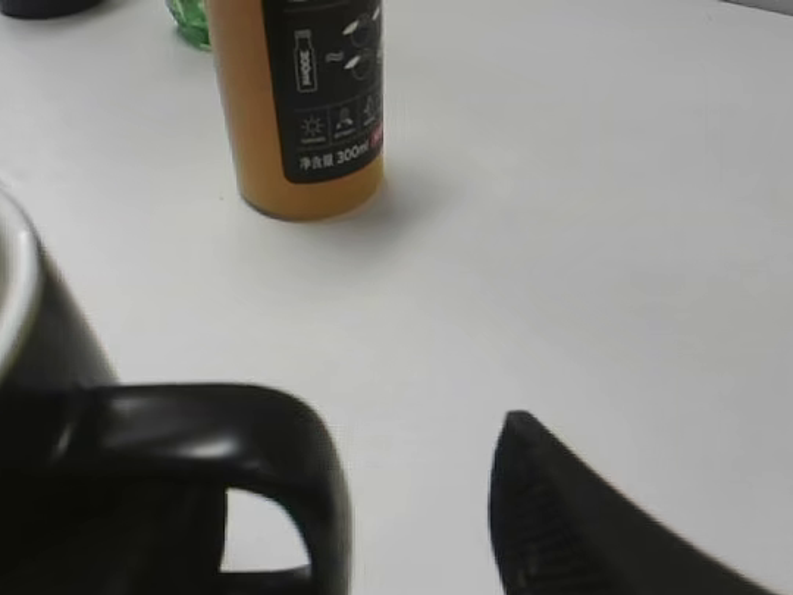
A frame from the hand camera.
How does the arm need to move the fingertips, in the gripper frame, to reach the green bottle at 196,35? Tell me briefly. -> The move is 7.0 cm left, 5.7 cm up and 25.8 cm forward.
